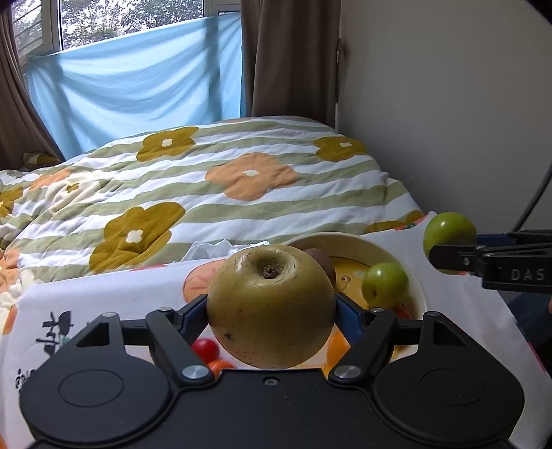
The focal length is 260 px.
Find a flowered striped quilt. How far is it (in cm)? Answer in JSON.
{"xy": [131, 203], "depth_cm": 72.7}
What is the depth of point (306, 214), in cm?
68.7
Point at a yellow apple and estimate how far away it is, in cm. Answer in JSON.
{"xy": [271, 301], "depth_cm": 10.7}
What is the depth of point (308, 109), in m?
1.344
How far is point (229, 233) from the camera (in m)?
0.627
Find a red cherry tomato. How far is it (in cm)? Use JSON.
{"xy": [206, 348], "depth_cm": 22.7}
